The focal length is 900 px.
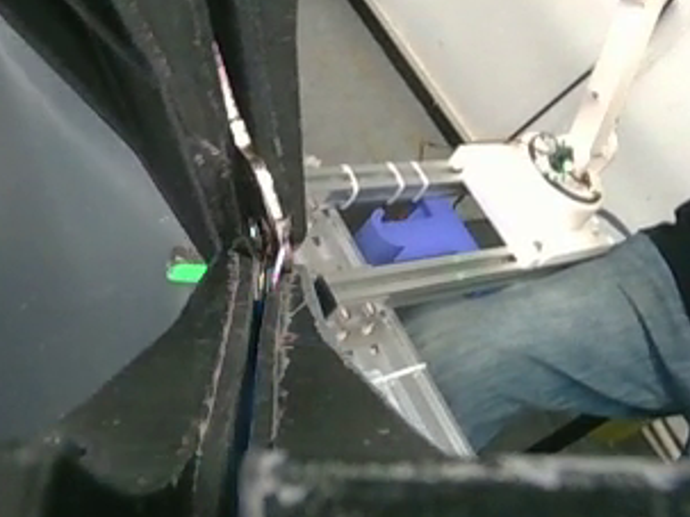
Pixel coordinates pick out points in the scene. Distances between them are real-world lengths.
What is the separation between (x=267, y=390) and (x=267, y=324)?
0.02 m

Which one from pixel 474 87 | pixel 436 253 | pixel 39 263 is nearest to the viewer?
pixel 39 263

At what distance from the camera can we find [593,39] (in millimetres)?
2259

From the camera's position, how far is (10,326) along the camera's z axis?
0.61m

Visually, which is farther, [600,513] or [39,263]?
[39,263]

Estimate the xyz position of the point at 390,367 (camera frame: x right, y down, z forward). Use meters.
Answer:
(0.038, 0.092, 0.786)

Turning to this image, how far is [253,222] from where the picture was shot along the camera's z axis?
14.6 cm

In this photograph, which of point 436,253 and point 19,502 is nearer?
point 19,502

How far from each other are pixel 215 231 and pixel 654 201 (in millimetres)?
2244

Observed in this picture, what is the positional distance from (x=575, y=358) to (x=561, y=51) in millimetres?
1577

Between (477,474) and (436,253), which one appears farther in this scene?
(436,253)

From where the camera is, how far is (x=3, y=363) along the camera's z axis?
1.950ft

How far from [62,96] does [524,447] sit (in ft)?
2.15

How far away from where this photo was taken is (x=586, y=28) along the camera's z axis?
7.445 ft

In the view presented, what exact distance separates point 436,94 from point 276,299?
2590 mm

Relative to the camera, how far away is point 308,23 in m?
2.60

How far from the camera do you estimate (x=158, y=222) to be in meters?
0.74

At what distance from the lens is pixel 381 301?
814mm

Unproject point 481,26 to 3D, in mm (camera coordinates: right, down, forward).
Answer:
(385, -658, 2511)

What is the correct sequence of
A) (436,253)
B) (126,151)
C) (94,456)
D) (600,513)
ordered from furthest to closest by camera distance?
(436,253), (126,151), (94,456), (600,513)

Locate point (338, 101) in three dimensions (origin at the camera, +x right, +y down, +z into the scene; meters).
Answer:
(-0.020, -0.432, 2.434)

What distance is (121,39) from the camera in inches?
5.45

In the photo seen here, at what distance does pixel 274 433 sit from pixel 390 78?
2.65 m
